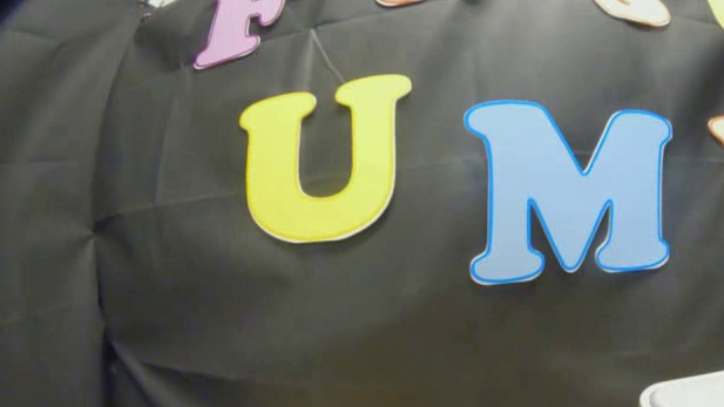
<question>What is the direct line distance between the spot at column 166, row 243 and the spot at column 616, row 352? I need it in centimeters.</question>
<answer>Around 97.0 cm.</answer>
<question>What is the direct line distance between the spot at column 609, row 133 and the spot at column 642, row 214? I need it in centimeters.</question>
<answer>Around 18.1 cm.</answer>
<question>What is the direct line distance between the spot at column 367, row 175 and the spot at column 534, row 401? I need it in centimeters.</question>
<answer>Around 56.1 cm.</answer>
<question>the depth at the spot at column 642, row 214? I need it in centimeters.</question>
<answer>Roughly 53.0 cm from the viewpoint.</answer>
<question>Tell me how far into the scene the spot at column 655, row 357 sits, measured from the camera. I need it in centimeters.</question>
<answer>Roughly 47.9 cm.</answer>
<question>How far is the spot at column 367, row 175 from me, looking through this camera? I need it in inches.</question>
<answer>The spot at column 367, row 175 sits about 26.5 in away.</answer>
